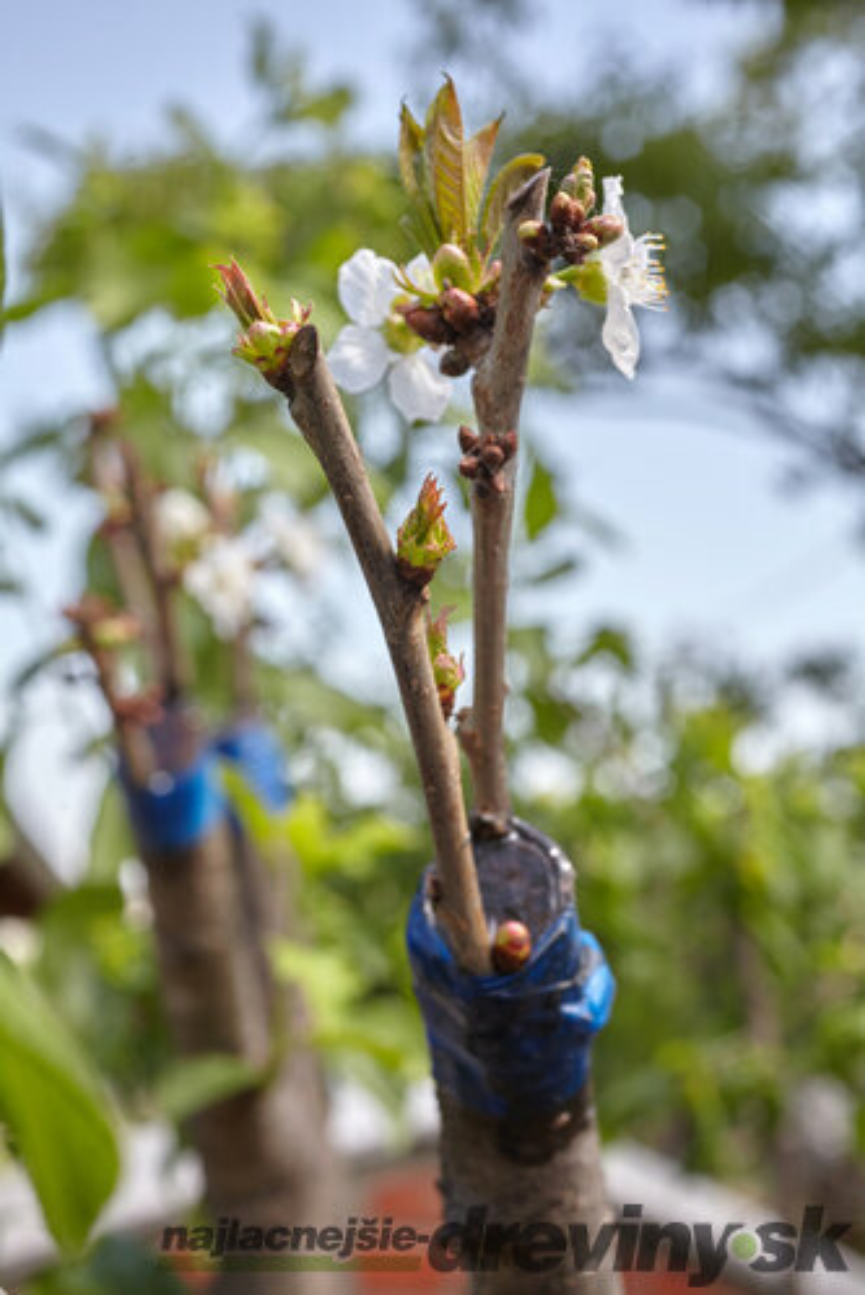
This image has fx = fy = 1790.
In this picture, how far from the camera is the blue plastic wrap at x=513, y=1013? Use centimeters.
35.4 centimeters
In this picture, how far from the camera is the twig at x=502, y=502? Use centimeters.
33.4 centimeters
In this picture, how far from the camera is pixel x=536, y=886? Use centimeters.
36.8 centimeters
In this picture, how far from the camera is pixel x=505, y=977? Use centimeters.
35.1 centimeters
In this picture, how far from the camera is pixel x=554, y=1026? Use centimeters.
35.8 centimeters
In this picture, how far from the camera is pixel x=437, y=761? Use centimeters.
32.8 centimeters
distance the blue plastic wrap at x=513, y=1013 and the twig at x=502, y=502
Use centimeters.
10.2 centimeters
